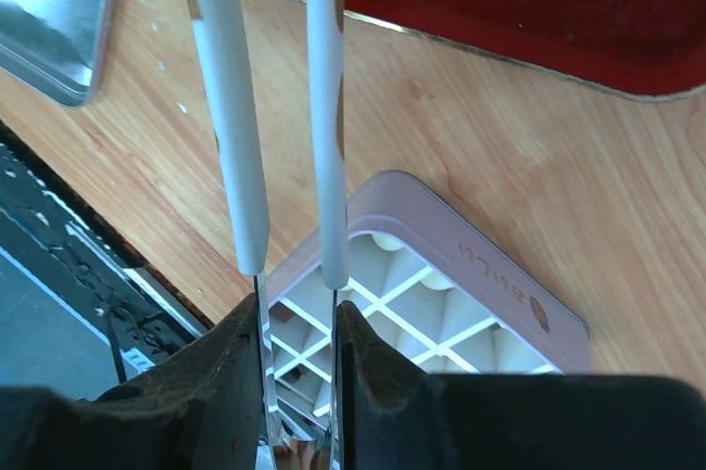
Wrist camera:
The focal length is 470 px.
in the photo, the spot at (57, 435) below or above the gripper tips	Below.
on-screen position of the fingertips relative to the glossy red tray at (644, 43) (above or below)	Below.
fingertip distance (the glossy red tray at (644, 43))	18 centimetres.
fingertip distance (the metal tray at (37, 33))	26 centimetres.
